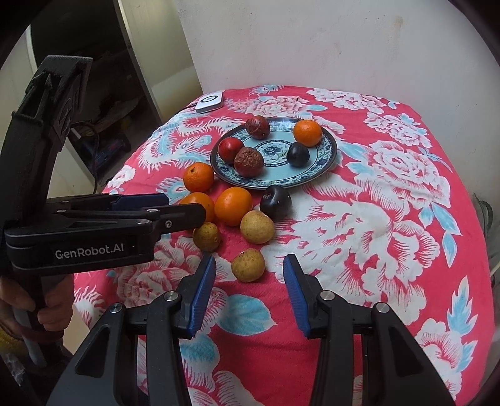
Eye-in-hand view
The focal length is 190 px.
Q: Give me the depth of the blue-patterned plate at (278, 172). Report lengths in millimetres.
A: approx. 198 millimetres
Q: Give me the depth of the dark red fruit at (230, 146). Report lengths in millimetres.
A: approx. 200 millimetres
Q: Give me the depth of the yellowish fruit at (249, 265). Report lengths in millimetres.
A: approx. 125 millimetres
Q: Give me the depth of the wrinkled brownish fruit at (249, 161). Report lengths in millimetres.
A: approx. 182 millimetres
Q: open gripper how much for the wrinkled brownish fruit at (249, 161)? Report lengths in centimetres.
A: approx. 2.9 centimetres
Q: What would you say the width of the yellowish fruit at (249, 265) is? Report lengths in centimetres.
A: approx. 2.4 centimetres
